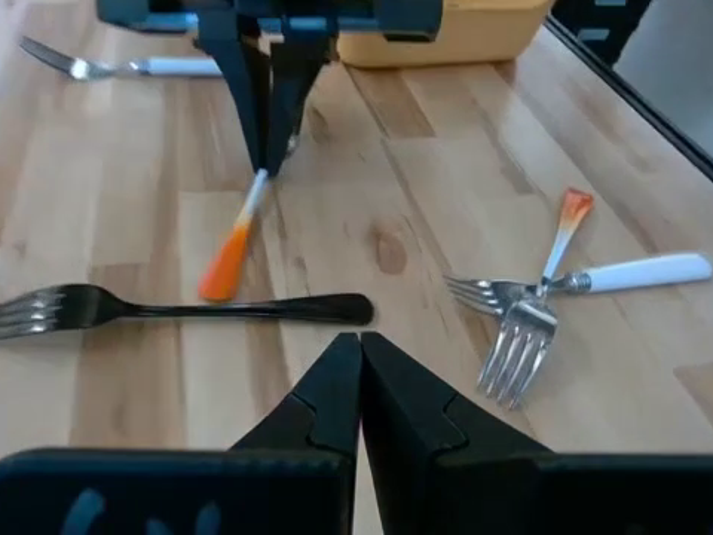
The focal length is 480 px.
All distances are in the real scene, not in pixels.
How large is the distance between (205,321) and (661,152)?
0.349 metres

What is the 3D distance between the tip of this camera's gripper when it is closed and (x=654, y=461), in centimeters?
7.6

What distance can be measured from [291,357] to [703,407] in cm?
18.8

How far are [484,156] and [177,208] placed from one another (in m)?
0.205

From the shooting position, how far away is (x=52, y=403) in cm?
18.2

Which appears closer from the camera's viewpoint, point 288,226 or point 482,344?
point 482,344

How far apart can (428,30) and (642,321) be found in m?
0.182

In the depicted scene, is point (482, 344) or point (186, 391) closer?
point (186, 391)

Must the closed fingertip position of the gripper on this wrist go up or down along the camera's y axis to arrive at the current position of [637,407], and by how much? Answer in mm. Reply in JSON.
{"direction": "down", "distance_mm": 43}

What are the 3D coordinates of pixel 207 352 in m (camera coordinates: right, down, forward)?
(-0.066, 0.038, 0.208)

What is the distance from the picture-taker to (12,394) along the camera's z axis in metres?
0.181

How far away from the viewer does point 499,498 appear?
4.4 cm

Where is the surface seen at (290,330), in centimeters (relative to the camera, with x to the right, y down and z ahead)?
(-3.1, 2.9, 22.2)

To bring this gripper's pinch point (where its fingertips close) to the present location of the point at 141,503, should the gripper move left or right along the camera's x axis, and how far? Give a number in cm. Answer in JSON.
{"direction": "left", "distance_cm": 1.7}

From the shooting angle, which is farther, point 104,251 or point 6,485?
point 104,251

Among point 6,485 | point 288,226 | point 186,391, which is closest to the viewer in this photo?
point 6,485

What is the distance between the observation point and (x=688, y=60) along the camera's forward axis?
2.647 metres

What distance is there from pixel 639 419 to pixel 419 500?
0.645 ft

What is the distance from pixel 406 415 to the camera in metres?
0.068

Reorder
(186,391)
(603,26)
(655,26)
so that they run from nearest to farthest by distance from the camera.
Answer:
1. (186,391)
2. (603,26)
3. (655,26)

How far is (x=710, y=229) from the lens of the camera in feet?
1.045

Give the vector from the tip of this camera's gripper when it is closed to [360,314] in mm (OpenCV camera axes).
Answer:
(0, 2, 122)

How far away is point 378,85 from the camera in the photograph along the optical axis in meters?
0.379

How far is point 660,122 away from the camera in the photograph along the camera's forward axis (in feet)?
1.311

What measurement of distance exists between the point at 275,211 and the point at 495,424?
0.727 feet

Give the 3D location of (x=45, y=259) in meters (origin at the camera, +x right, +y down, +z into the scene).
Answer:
(-0.154, -0.004, 0.226)

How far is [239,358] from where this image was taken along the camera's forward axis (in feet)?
0.682
